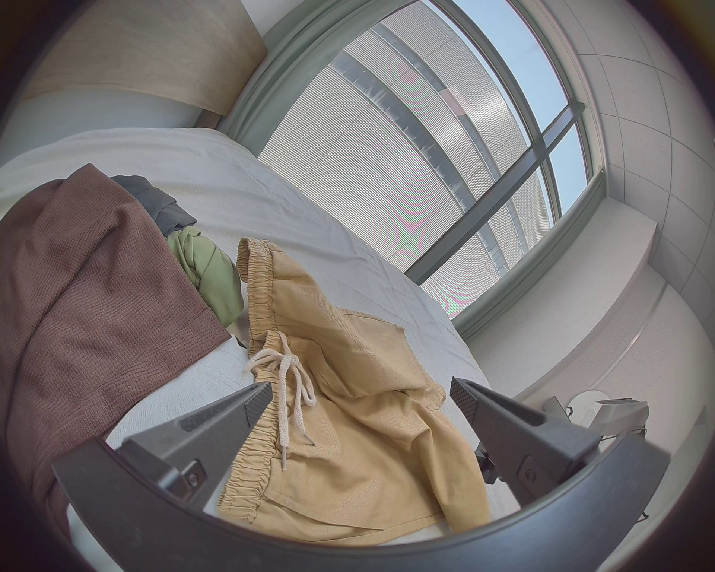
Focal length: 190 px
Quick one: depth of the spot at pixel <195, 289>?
About 15.1 cm.
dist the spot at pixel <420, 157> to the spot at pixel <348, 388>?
About 131.6 cm.
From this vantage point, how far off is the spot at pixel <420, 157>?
About 104.5 cm.
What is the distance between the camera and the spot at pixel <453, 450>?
About 21.0 cm.
